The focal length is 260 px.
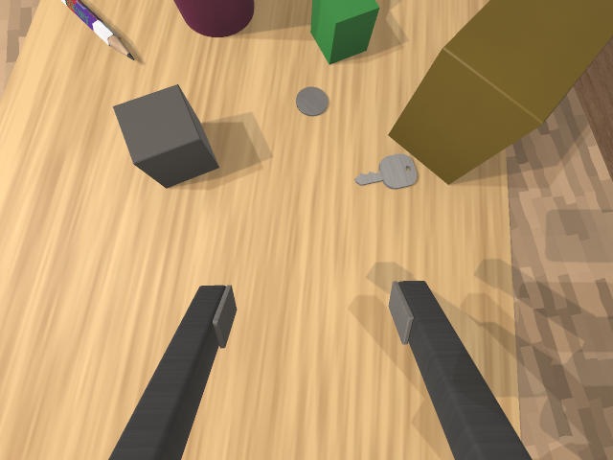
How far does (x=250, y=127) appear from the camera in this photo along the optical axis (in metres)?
0.189

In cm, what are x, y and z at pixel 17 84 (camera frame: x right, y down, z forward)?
(-20.7, -10.4, 18.8)

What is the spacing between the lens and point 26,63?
192 millimetres

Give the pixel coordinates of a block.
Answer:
(500, 80)

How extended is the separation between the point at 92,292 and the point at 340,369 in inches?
6.29

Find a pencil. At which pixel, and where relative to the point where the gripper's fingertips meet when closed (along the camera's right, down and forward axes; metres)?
(98, 26), offset (-0.152, -0.169, 0.100)

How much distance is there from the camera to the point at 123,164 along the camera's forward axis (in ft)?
0.589

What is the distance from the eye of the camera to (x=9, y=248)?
0.165 metres

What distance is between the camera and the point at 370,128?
0.193m

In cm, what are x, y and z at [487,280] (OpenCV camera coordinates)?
(12.0, 3.3, 17.5)

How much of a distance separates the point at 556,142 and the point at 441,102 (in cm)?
13.1

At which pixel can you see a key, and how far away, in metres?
(392,172), 0.184 metres

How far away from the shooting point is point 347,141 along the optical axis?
191 mm

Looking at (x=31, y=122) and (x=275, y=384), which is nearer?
(x=275, y=384)

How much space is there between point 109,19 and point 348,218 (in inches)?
9.39

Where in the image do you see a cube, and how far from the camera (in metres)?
(166, 137), 0.144 metres

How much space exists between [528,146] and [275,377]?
244 millimetres

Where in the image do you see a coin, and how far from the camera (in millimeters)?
(311, 101), 194 millimeters

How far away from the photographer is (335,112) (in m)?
0.195

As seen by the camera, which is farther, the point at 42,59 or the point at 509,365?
the point at 42,59

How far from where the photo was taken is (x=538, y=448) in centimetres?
15.8
